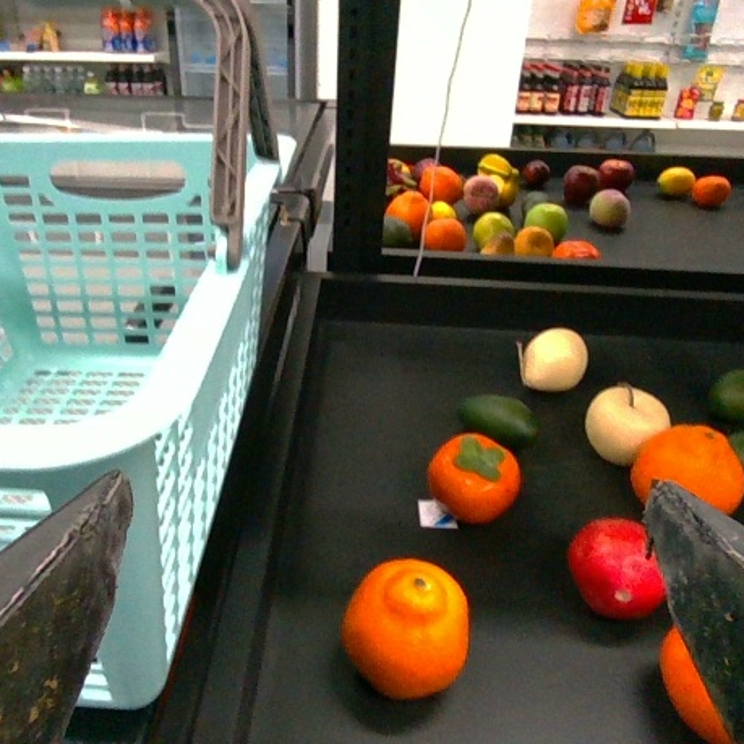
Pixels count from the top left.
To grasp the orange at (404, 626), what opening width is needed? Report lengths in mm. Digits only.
93
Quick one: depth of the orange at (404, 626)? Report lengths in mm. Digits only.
457
